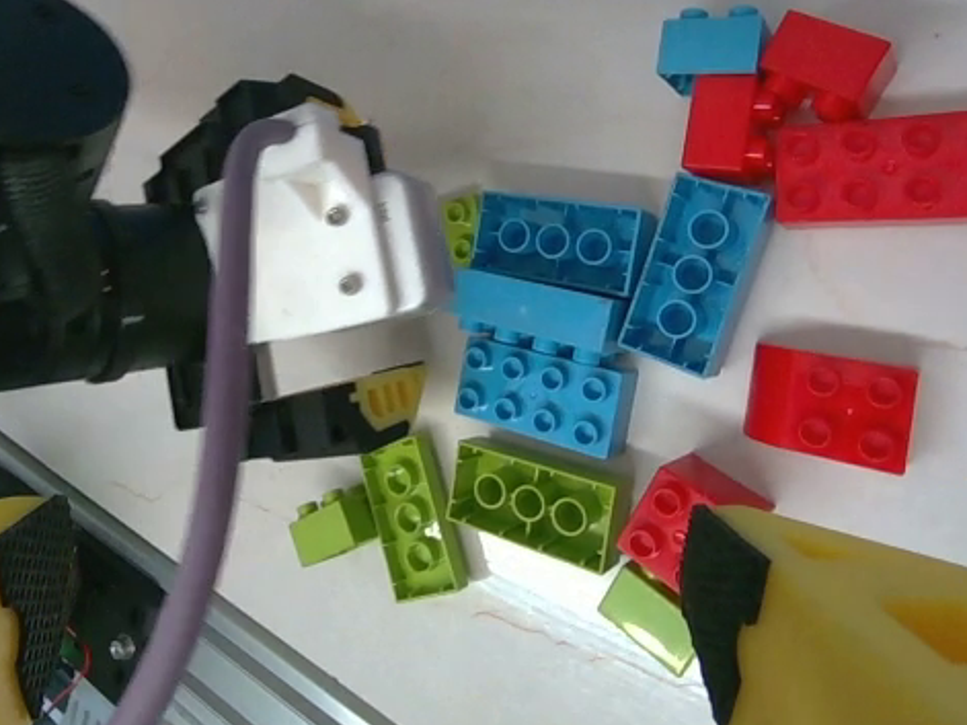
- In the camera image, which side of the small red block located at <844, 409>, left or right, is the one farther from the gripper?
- Right.
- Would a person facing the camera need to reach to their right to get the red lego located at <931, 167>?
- No.
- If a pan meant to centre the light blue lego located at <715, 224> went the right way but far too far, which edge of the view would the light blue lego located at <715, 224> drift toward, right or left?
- Left.
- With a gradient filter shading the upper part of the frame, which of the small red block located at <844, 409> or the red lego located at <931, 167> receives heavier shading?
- The red lego.
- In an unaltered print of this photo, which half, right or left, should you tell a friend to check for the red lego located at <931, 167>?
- Right.
